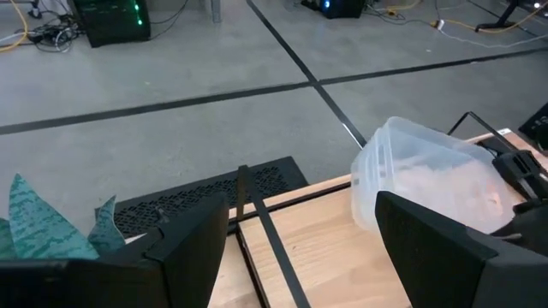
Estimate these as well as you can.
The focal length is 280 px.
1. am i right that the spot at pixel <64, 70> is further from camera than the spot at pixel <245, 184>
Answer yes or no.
Yes
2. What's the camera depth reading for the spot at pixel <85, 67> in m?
2.02 m
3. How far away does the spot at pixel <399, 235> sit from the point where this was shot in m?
0.09 m
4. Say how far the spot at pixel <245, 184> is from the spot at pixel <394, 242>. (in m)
0.25 m
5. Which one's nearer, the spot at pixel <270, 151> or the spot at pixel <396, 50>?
The spot at pixel <270, 151>
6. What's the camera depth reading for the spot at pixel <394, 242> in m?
0.09 m
